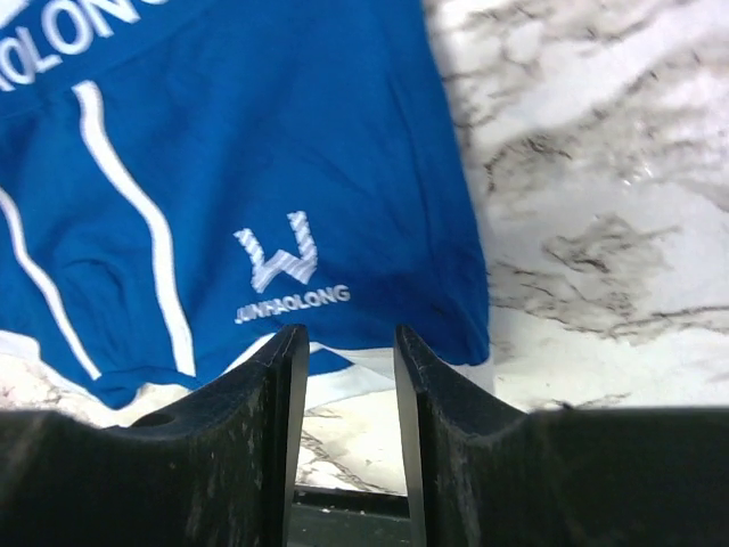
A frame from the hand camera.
The blue cloth near <229, 170> lies ahead of the gripper tips, along the gripper axis, by 2.3 in.
The lateral shift required before the jaws line up with the blue cloth near <229, 170> is 1.8 in left.
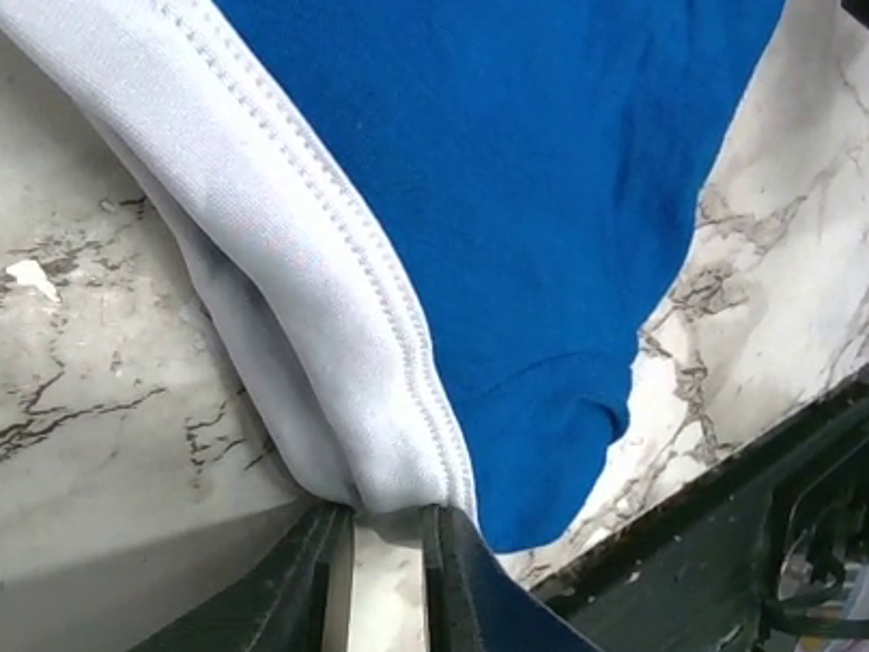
The blue cloth near <519, 65> lies ahead of the gripper tips, along the gripper axis, by 2.0 in.
The lateral shift required before the jaws line up with the blue cloth near <519, 65> is 0.9 in right.
